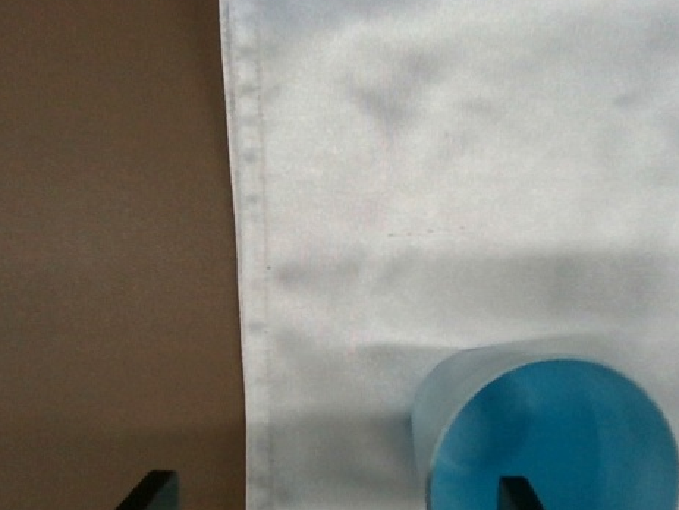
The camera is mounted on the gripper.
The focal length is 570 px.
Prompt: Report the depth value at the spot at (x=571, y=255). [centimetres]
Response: 23.8

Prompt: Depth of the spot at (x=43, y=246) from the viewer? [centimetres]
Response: 23.8

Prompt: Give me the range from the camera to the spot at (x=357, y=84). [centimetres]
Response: 23.4

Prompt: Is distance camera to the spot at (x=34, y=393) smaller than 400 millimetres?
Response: yes

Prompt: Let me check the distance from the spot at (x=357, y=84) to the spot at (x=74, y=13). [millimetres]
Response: 118

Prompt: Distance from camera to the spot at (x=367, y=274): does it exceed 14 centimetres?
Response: yes

